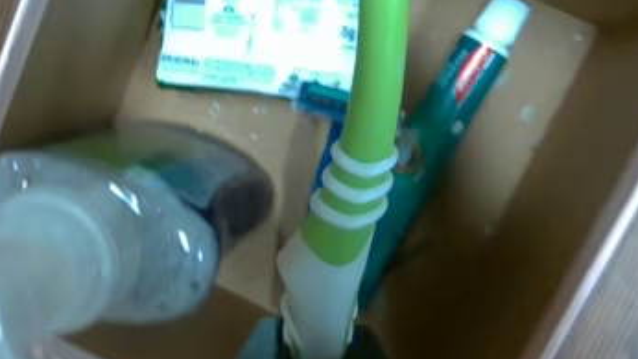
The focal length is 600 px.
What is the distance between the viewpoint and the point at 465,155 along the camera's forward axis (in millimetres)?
270

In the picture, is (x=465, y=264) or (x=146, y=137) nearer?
(x=146, y=137)

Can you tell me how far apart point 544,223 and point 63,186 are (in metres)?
0.163

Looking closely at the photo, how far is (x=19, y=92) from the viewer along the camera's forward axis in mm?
187

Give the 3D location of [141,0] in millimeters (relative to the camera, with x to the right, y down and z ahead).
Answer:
(-76, -76, 249)

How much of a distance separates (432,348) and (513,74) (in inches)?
5.21

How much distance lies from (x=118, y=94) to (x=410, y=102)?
132 mm

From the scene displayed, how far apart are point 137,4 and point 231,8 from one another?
4.1 cm

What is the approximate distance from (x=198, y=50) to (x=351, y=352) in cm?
18.9

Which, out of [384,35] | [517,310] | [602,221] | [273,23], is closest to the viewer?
[384,35]

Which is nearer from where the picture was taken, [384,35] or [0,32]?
[384,35]

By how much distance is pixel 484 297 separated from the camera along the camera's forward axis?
253mm

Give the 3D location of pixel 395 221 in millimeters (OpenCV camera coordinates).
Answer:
(33, 18, 262)

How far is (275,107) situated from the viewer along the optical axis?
27.4 centimetres

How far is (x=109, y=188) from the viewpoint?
0.588 feet

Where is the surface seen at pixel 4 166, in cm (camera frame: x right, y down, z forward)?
(-9.8, -0.4, 18.6)

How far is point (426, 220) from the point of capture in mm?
278

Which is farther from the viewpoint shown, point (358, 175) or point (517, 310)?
point (517, 310)

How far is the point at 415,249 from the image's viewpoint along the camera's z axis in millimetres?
281

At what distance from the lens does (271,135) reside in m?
0.277

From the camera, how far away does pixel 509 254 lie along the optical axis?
244 mm

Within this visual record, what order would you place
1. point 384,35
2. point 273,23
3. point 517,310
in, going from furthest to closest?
point 273,23 → point 517,310 → point 384,35

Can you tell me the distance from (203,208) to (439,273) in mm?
131
